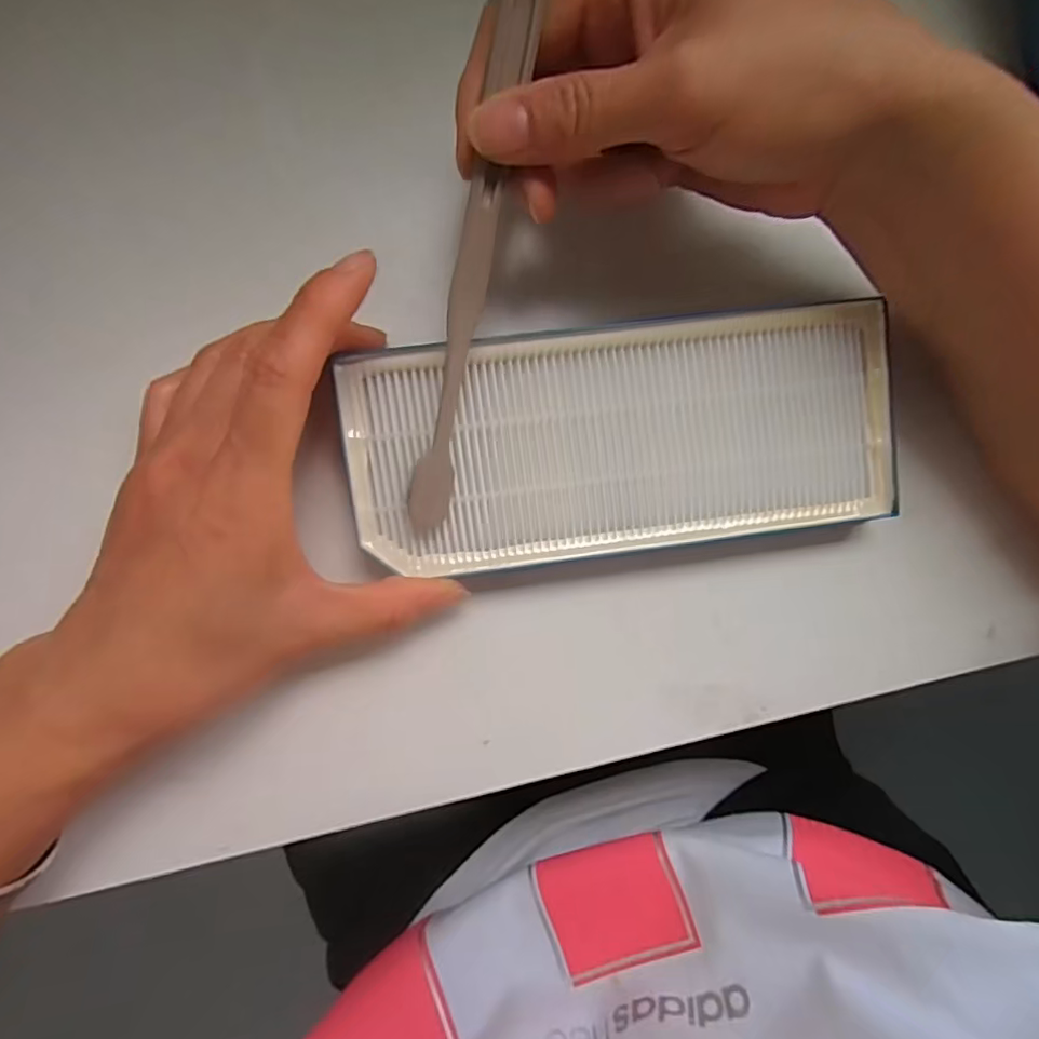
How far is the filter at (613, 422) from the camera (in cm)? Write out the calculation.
Edges: (345, 472), (892, 415)
Actual size ≈ 20.2 cm
Size in the image = √((892 - 345)² + (472 - 415)²) = 550 px
Focal length ≈ 630 px
Depth = focal length × actual size / size in the image = 630 × 20.2 / 550 = 23.1 cm
